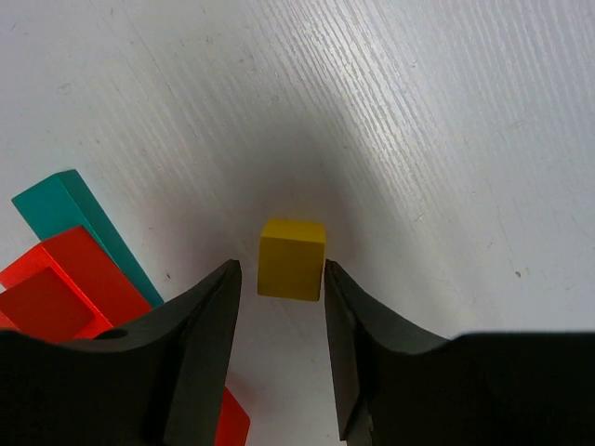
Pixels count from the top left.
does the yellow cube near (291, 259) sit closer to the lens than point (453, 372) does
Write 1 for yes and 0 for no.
0
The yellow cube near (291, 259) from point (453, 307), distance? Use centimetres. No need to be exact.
8 cm
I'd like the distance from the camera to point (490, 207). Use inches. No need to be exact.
6 in
